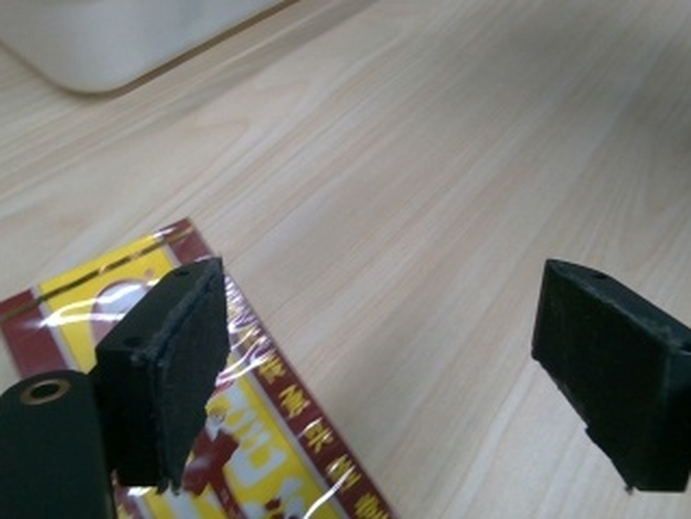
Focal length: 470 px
**Relative to the camera, is the point at column 409, row 420 farther off than the packet located at column 253, row 444?**
yes

**Can you tell how far the point at column 603, row 161 is from the camera? No need to be exact. Spell it out.**
twenty-three centimetres

**Kindly provide the distance between the packet located at column 253, row 444 and the point at column 182, row 251. No need to be exact. Spell it out.**
six centimetres

**Which sits in front relative to the camera, the point at column 448, row 219 or the point at column 413, row 331?**
the point at column 413, row 331

**What's the distance to the point at column 182, row 251 from the camera position? No need to be exact. Spell it out.**
fourteen centimetres

**What's the distance to the point at column 445, row 329 from the camera position? No need to be exact. Spell it out.**
seventeen centimetres

**Is the point at column 275, row 74 more than 40 centimetres from where the picture was taken?**
no

**What's the 3D distance the point at column 448, row 219 to the point at column 409, row 420? No need to be exact. Spell it out.**
nine centimetres

